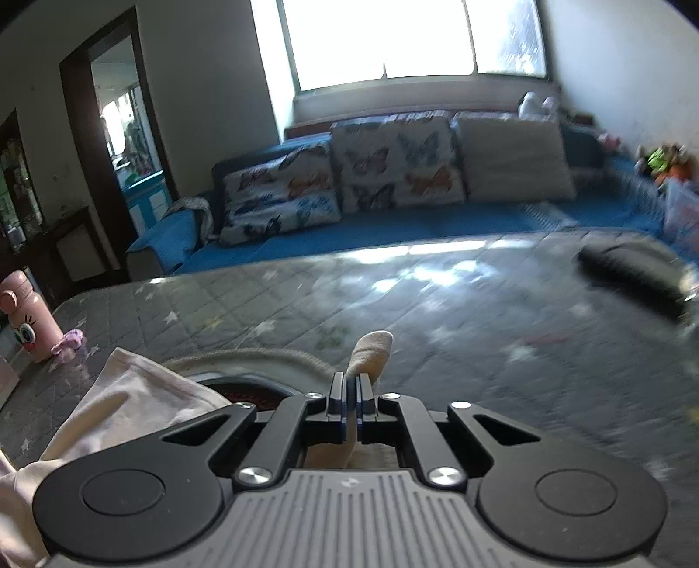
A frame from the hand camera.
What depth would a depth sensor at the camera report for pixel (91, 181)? The distance from the camera to pixel (91, 181) is 178.5 cm.
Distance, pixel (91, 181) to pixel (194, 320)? distance from pixel (91, 181) to pixel (194, 320) is roughly 249.1 cm
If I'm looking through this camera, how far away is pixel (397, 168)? The z-distance from the camera to pixel (397, 168) is 145.2 cm.
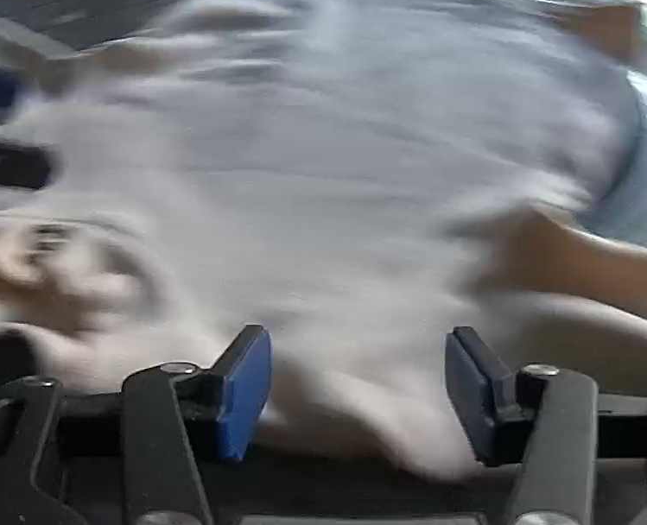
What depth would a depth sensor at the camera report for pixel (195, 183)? The distance from the camera to pixel (195, 183) is 27.9 cm.
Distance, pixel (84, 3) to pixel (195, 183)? distance from pixel (84, 3) to pixel (195, 183) is roughly 26.9 cm
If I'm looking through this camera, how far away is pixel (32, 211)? The z-distance from the camera to pixel (32, 211) is 25.6 cm.
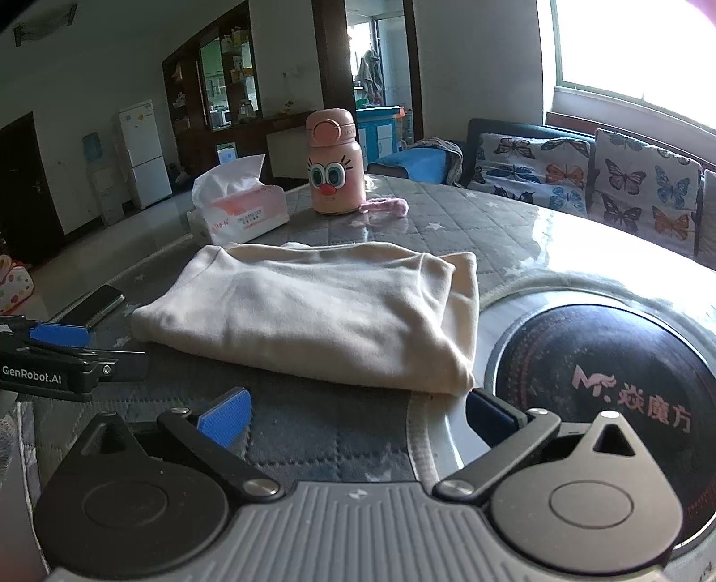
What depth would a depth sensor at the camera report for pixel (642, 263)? The distance from the camera to pixel (642, 263) is 30.2 cm.
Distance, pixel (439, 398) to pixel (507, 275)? distance from pixel (439, 398) to pixel (507, 275) is roughly 16.5 cm
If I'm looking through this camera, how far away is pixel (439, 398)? The z-distance from the camera to pixel (439, 398) is 19.8 cm.
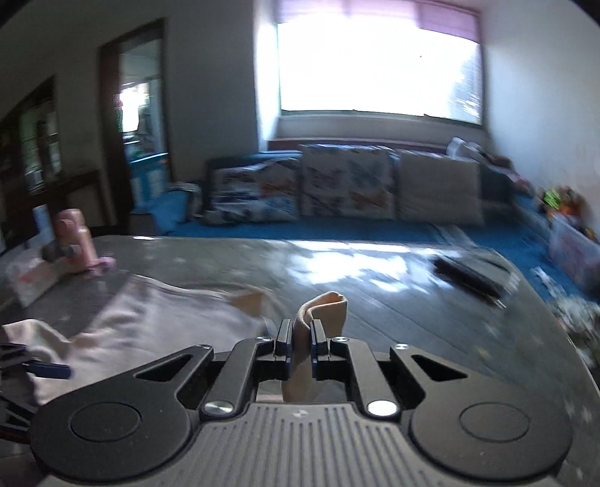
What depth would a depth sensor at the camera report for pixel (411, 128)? The distance from the camera to pixel (411, 128) is 220.7 cm.
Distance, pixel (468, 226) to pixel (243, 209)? distance from pixel (468, 226) to pixel (243, 209) is roughly 141.6 cm
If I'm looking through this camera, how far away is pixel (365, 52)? The z-distance from the camera to pixel (365, 52) is 205.8 cm.
